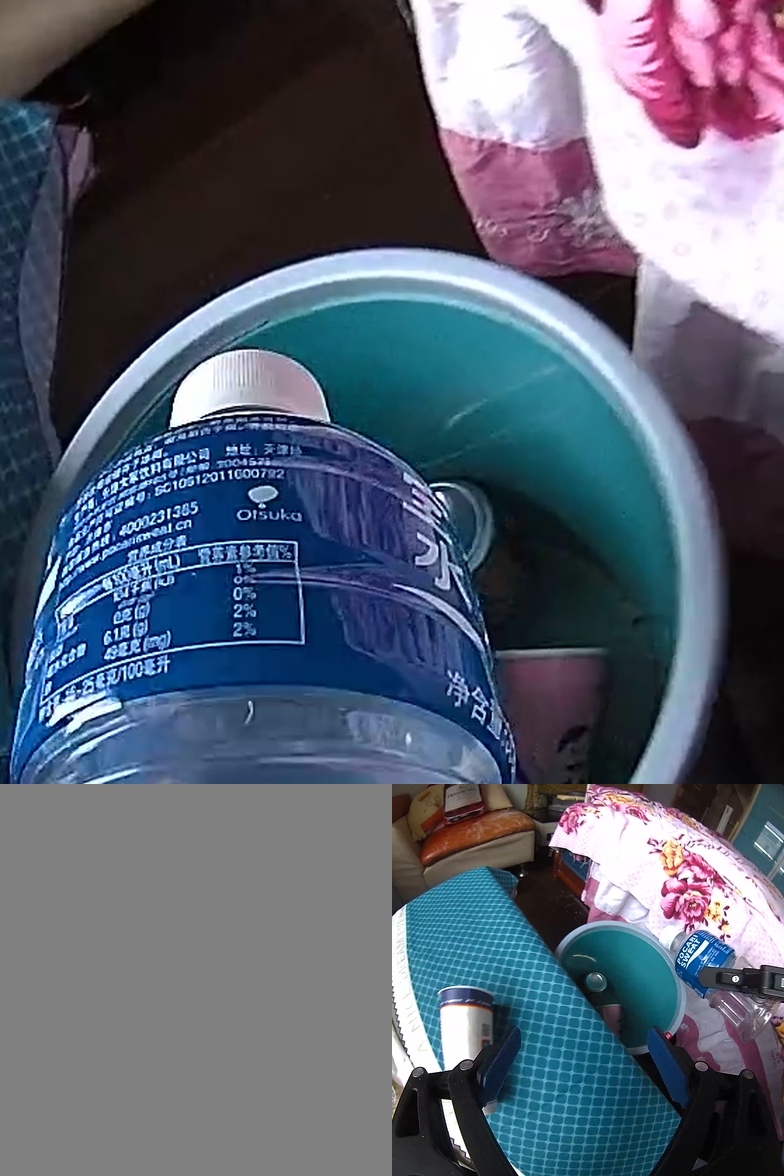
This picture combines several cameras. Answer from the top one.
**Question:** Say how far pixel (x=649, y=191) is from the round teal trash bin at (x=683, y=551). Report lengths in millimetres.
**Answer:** 125 mm

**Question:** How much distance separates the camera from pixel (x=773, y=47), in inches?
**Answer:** 8.3 in

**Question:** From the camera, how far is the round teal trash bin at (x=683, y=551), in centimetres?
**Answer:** 21.8 cm

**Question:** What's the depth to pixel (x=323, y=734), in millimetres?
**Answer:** 87 mm

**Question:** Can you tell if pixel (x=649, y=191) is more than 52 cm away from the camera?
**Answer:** no

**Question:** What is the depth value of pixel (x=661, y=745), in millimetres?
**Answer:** 197 mm

